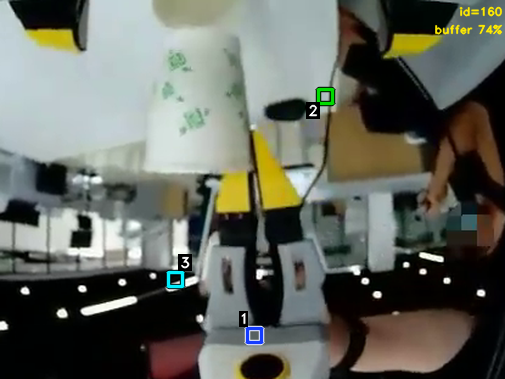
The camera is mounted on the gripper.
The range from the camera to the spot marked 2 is 515 millimetres.
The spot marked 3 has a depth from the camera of 5691 millimetres.
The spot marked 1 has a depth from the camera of 148 millimetres.
